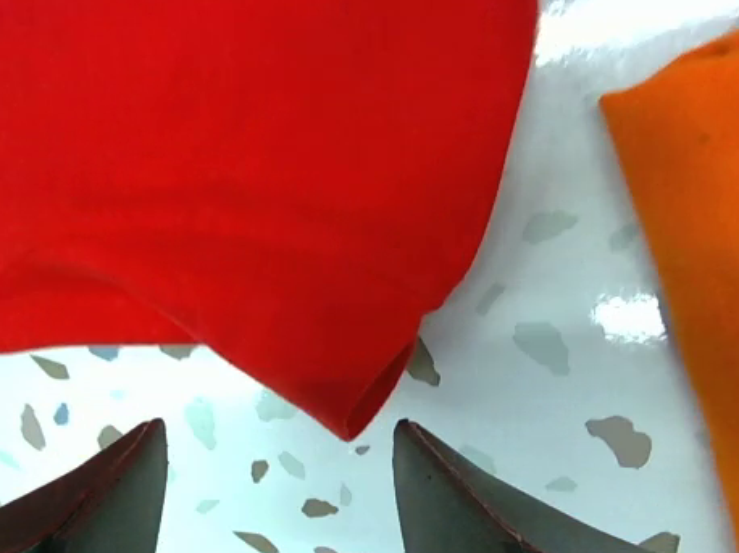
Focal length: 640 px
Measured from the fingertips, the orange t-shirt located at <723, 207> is 107 millimetres away.
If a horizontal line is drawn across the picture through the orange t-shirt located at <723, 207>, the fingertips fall below it.
